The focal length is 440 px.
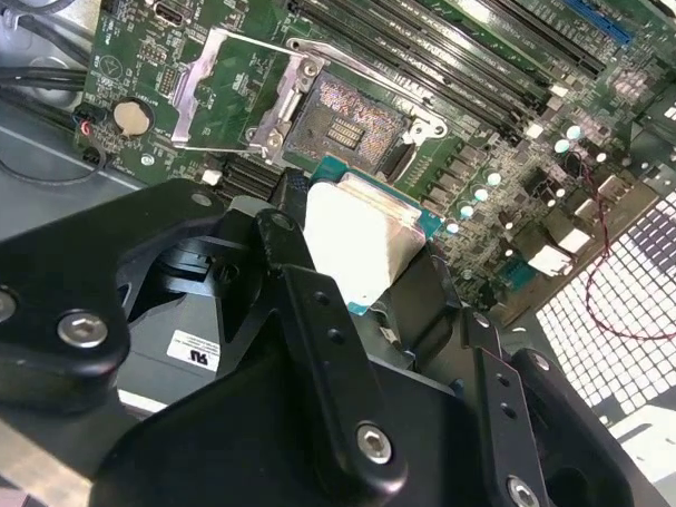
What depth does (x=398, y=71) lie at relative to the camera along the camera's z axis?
0.24 m

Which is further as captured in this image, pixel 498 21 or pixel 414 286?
pixel 498 21

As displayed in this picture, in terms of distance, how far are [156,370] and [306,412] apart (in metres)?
0.15

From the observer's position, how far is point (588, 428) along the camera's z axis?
0.313 ft

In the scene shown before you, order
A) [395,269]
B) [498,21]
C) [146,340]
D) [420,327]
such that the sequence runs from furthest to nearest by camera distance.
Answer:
[498,21] > [146,340] > [395,269] > [420,327]

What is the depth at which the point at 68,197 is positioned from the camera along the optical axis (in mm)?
241

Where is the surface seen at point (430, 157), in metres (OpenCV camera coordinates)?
(0.056, -0.058, 0.269)

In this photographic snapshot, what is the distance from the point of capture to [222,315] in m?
0.11

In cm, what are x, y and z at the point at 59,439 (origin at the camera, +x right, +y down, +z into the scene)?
(-3.5, 2.3, 5.4)

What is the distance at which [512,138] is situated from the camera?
249mm

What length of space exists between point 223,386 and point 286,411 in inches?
0.42

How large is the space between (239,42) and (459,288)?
220 mm

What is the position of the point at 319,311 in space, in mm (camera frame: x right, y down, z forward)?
(-3, 11, 81)

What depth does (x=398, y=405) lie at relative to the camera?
81 mm

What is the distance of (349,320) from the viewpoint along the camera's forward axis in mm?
84

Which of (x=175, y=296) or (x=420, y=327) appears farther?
(x=420, y=327)

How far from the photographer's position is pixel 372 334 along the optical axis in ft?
0.96

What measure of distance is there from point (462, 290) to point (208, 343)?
0.19 m

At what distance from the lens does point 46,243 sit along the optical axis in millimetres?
69

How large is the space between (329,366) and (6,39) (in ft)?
0.97

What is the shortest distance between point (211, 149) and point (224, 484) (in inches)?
9.34

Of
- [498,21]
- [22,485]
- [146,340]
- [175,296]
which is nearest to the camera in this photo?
[22,485]

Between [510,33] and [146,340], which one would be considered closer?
[146,340]
